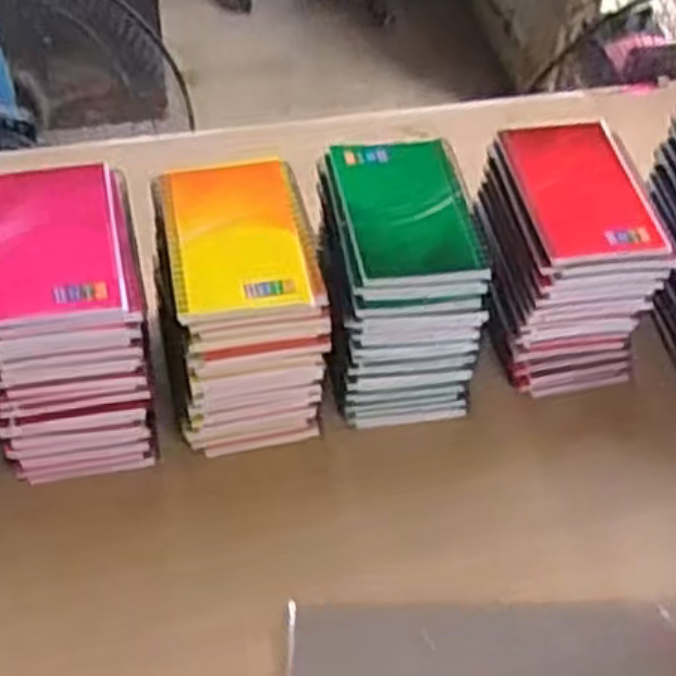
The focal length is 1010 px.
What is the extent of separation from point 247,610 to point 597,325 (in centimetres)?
30.7

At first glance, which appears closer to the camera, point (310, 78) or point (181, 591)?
point (181, 591)

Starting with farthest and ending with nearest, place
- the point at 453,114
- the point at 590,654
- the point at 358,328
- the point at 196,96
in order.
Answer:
1. the point at 196,96
2. the point at 453,114
3. the point at 358,328
4. the point at 590,654

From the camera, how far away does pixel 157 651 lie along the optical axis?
1.980 feet

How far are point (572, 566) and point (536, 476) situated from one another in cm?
7.4

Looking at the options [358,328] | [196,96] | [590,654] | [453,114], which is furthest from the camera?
[196,96]

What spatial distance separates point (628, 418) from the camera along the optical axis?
0.754 m

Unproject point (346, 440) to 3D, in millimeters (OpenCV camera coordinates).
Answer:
(6, 73, 718)

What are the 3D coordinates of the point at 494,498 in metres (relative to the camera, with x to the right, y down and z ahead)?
(0.107, 0.110, 0.680)

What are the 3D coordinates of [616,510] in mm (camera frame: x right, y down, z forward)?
(194, 120, 689)

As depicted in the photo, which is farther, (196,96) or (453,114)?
(196,96)

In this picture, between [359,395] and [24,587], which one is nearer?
[24,587]

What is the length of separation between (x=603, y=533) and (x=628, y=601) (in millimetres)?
55

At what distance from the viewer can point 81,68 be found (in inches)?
91.91

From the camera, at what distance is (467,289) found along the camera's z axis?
2.098 feet

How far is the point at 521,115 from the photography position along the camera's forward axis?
3.443 ft

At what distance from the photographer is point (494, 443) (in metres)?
0.714

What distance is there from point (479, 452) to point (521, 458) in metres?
0.030

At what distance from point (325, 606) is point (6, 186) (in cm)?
33.0

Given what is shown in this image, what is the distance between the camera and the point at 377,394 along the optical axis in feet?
2.361

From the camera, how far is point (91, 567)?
25.15 inches

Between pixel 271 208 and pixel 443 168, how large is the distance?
0.127 meters

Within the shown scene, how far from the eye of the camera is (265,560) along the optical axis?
2.121 feet
